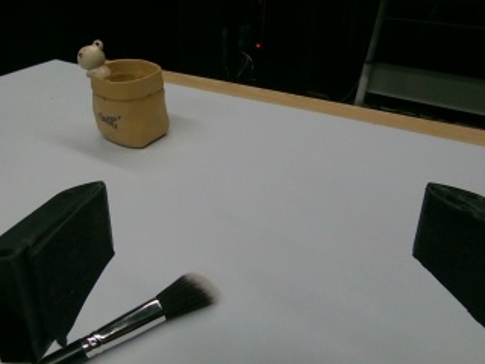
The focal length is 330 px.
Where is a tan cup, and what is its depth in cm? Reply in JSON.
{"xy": [129, 106], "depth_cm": 33.5}
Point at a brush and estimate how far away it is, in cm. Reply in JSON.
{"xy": [190, 294], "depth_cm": 20.6}
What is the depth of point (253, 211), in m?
0.281
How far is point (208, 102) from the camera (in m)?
0.468
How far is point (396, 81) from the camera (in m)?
1.540
